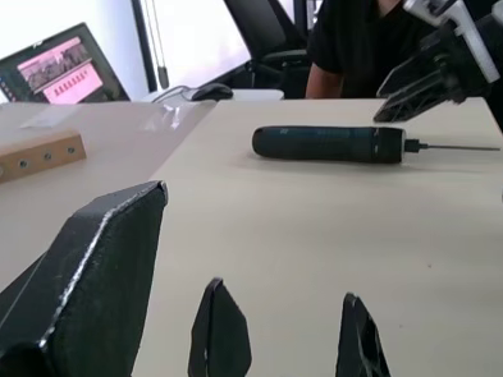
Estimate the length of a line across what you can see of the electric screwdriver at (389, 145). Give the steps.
Real size ≈ 26.4 cm
Opposite edges: (252, 140), (489, 150)
Size in pixels = sqrt((489 - 252)^2 + (150 - 140)^2) = 237 px
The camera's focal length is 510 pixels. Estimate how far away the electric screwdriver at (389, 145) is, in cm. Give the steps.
Distance = focal length * real size / size in pixels = 510 * 26.4 / 237 = 56.8 cm
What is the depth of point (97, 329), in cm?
6.9
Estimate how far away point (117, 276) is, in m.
0.075
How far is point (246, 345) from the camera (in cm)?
19.6
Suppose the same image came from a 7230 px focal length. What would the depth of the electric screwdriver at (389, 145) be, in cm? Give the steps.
Distance = focal length * real size / size in pixels = 7230 * 26.4 / 237 = 805.4 cm
